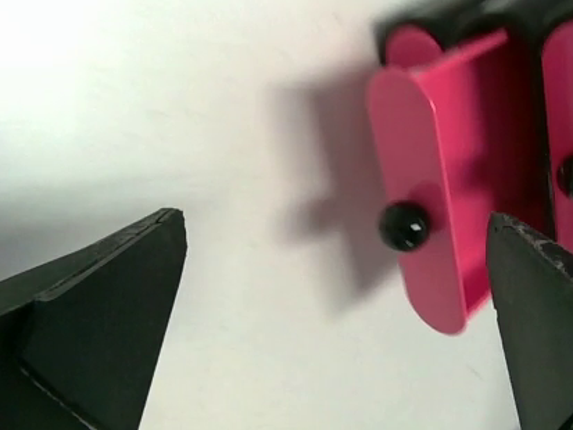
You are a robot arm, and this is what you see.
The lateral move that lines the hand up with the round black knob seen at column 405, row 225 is 3.4 cm right.
